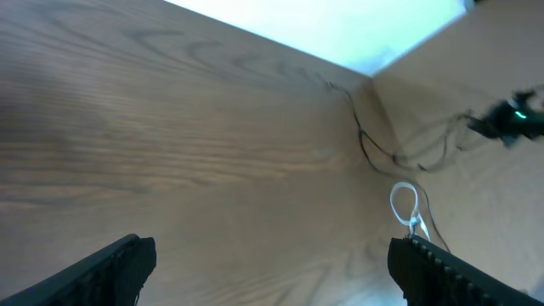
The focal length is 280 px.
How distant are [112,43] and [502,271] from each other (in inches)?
44.64

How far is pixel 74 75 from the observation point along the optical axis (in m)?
0.339

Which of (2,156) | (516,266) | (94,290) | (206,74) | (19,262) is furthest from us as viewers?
(516,266)

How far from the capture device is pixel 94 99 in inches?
13.53

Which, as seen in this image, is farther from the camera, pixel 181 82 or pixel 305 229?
pixel 305 229

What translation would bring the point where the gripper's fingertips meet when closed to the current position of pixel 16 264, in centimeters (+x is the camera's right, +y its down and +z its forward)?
(-22.6, 6.5, 14.6)

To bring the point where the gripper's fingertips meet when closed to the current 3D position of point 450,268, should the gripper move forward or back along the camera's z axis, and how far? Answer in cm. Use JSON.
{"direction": "back", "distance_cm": 2.2}

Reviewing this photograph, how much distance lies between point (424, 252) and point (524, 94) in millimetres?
821

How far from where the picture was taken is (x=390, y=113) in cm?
103.3

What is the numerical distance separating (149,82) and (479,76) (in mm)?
926

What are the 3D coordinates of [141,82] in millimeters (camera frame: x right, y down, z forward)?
(-192, -103, 397)

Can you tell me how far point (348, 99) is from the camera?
85.4 cm

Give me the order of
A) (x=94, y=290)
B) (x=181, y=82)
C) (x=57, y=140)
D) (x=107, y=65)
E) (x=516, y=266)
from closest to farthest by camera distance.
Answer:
(x=94, y=290), (x=57, y=140), (x=107, y=65), (x=181, y=82), (x=516, y=266)

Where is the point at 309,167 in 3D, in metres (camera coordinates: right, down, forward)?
(0.076, 0.029, 0.588)

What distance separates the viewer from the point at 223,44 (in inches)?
22.01

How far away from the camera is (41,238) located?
0.849 ft

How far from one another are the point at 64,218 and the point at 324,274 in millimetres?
399

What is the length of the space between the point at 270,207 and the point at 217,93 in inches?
8.68

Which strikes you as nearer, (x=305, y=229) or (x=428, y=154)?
(x=305, y=229)

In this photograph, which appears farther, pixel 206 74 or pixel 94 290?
pixel 206 74

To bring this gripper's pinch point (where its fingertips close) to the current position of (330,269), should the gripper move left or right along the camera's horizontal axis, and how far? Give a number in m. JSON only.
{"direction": "right", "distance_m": 0.104}

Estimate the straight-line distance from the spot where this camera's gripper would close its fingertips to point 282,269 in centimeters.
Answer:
36.9

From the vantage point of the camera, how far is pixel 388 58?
994 millimetres

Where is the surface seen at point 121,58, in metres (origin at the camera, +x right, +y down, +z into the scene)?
(-0.218, -0.136, 0.391)

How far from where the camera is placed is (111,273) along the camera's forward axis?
0.260 feet

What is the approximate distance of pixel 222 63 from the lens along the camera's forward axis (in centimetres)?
53.2

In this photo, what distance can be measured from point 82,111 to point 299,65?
0.537 m
